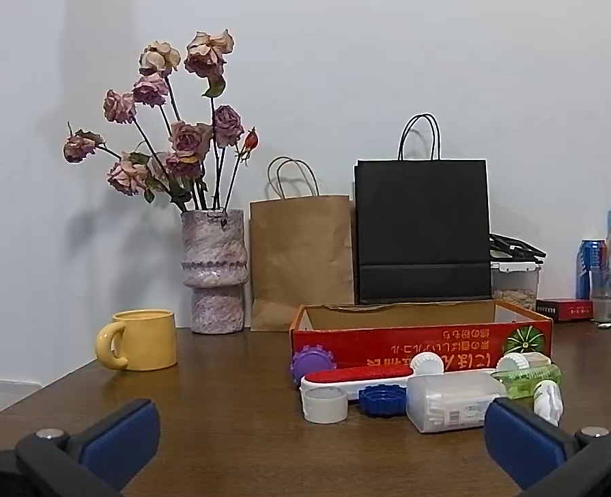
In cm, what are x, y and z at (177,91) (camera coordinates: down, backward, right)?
(-35.3, -108.6, -28.7)

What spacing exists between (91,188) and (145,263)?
0.731 ft

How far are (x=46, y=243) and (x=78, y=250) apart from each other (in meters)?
0.10

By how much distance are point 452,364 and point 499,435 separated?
49.1 cm

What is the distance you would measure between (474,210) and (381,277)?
0.22m

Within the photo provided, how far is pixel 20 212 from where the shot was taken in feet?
3.68

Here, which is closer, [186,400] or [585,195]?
[186,400]

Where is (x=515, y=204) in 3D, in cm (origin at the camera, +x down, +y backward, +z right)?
(-10.0, -103.7, 45.4)

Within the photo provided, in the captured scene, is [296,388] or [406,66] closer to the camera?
[296,388]

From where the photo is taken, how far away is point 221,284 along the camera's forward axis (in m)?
0.97

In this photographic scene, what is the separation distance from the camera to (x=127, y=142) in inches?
43.04

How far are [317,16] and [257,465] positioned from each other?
970 mm

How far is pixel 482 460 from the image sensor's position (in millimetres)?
369

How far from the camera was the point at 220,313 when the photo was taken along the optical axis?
978mm

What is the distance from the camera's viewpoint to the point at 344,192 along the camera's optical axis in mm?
1063

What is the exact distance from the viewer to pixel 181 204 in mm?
977

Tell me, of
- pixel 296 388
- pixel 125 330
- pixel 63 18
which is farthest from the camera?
pixel 63 18

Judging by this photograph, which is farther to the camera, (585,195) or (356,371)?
(585,195)

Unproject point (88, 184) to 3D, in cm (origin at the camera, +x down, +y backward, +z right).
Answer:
(-15.2, -110.6, -50.5)

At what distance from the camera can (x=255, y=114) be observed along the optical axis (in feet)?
3.52

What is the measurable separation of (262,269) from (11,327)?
2.235 ft

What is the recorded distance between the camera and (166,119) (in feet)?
3.52

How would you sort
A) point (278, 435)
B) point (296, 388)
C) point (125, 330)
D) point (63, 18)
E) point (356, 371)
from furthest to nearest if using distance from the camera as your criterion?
point (63, 18) > point (125, 330) > point (296, 388) > point (356, 371) > point (278, 435)
